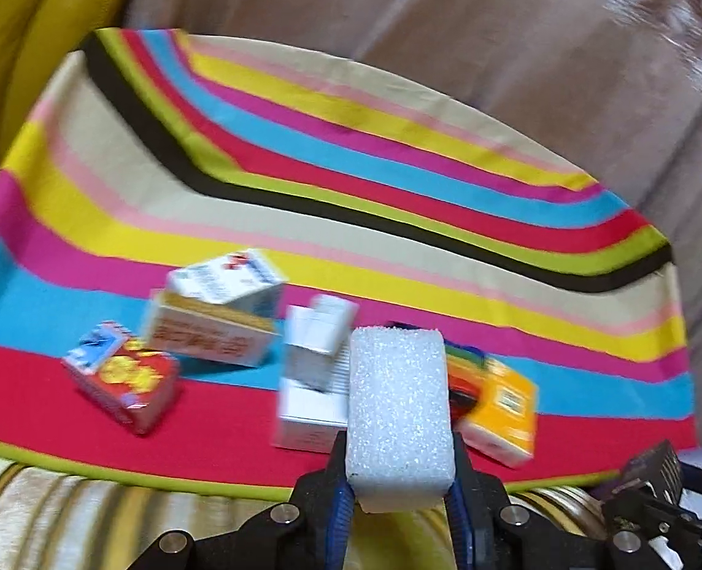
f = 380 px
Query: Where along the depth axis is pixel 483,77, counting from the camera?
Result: 59.0 cm
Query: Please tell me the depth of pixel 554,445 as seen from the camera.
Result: 25.5 cm
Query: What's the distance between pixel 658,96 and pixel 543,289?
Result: 52.0 cm
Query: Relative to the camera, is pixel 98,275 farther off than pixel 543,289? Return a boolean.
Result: false
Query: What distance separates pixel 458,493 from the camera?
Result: 7.9 cm
